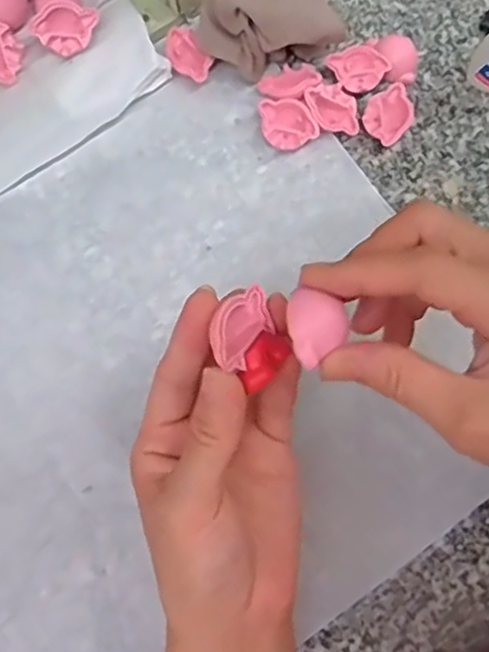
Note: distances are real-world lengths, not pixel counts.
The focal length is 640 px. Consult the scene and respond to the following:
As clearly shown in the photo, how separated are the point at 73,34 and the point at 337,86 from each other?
15.7cm

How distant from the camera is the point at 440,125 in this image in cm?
38.3

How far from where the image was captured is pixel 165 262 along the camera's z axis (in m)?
0.368

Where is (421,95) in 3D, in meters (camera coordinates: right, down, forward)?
(0.110, -0.143, 0.386)

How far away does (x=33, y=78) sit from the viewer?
37.3 centimetres

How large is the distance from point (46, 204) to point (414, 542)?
280 mm

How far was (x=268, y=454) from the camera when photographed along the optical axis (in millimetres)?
279

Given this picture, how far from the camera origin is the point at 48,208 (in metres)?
0.376

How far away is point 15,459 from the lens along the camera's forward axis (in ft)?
1.141

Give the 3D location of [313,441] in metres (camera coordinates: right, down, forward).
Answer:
(0.037, 0.062, 0.346)

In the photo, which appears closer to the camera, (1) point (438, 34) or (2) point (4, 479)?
(2) point (4, 479)

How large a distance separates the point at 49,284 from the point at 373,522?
221 millimetres

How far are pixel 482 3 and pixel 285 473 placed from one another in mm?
326

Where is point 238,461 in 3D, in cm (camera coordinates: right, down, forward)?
(-0.2, 5.7, 27.3)

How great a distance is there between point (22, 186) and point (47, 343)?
9.7 cm

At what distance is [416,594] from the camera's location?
33.7 cm

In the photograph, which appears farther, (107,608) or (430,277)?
(107,608)

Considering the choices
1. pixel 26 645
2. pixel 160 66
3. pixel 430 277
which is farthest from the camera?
pixel 160 66

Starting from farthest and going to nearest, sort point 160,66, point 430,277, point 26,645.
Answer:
1. point 160,66
2. point 26,645
3. point 430,277

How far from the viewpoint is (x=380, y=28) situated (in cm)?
39.5

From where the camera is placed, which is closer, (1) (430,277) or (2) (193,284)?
(1) (430,277)

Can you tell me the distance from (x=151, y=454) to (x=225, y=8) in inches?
9.89

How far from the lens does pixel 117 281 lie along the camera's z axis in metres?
0.367
